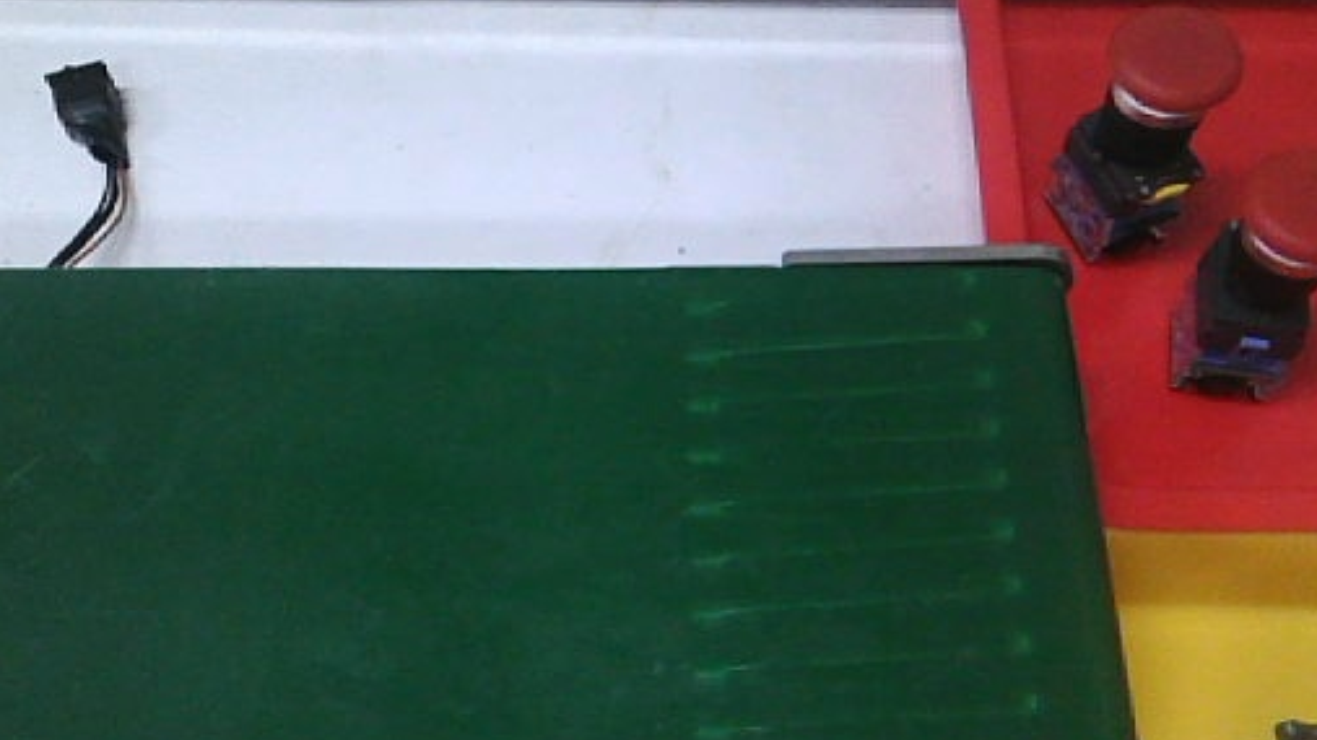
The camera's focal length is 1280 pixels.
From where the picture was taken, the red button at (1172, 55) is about 37.3 cm away.
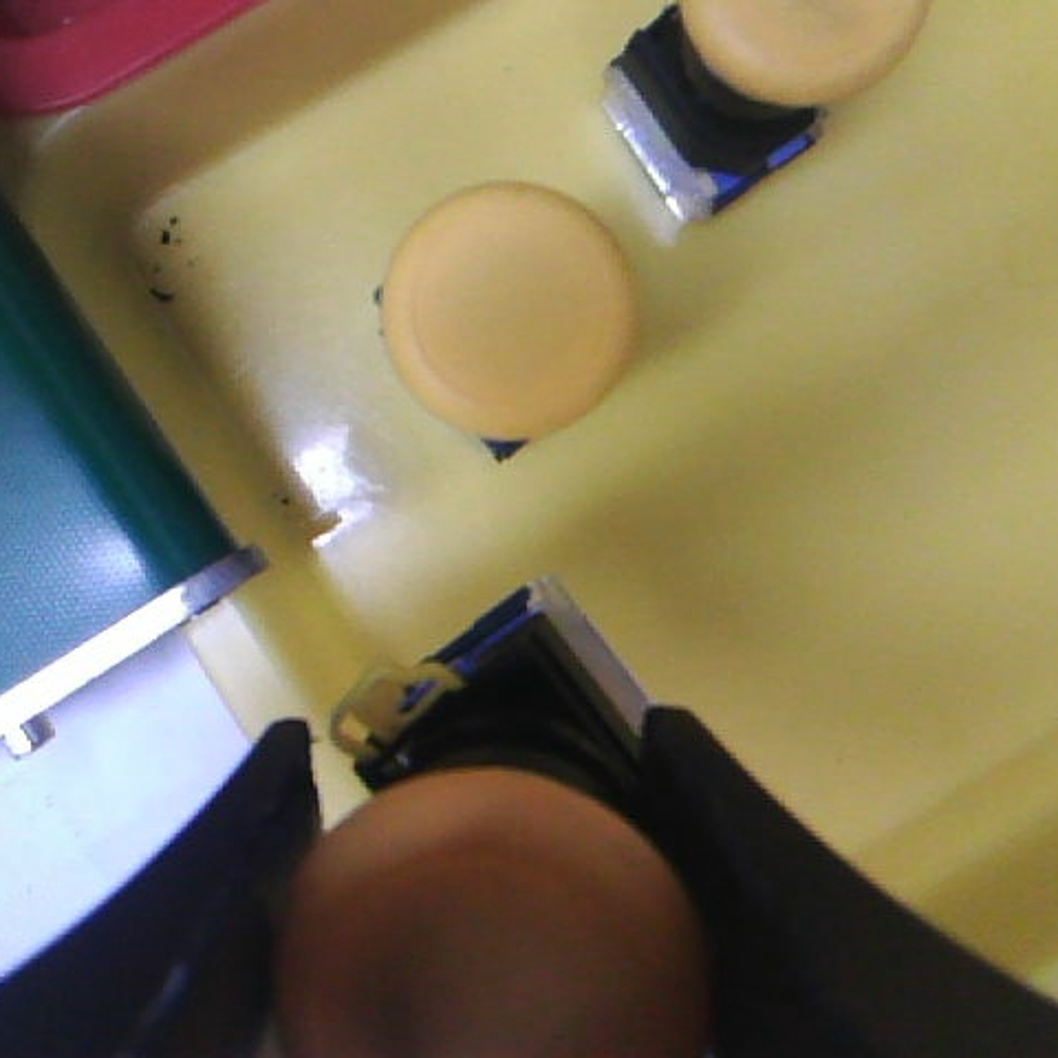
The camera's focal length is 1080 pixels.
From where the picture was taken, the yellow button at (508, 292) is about 16.4 cm away.
